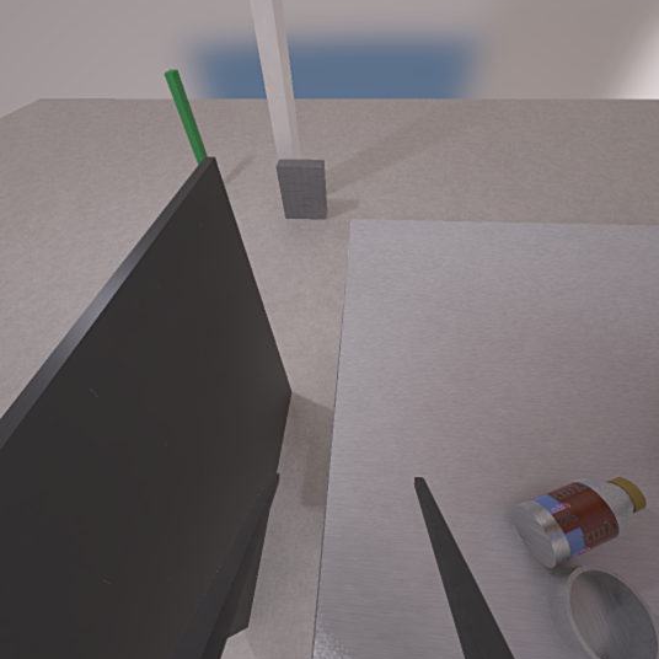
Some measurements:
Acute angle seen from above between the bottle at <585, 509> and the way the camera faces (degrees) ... 78
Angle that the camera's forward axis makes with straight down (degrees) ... 38
